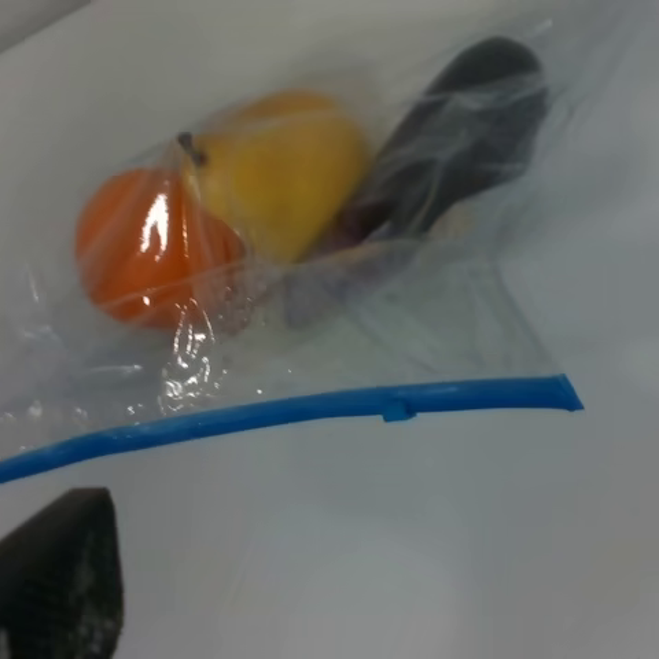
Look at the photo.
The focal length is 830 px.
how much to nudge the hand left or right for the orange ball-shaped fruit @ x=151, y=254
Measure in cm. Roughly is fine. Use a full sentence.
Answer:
The TCP must translate sideways to align with the orange ball-shaped fruit @ x=151, y=254, by 9 cm to the left.
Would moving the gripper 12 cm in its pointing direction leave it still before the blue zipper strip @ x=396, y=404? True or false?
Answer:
true
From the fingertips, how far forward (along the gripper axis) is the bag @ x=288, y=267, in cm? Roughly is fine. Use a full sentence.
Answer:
Measured along the approach axis, the fingertips are short of the bag @ x=288, y=267 by 21 cm.
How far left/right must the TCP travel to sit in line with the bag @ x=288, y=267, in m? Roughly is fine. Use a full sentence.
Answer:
The side-to-side move that centers the gripper on the bag @ x=288, y=267 is 0.03 m to the left.
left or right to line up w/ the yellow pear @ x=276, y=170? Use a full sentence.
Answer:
From the hand's current position, the yellow pear @ x=276, y=170 is to the left.
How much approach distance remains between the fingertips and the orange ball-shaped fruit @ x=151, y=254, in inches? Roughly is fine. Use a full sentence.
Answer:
The approach depth from the fingertips to the orange ball-shaped fruit @ x=151, y=254 is about 9 in.
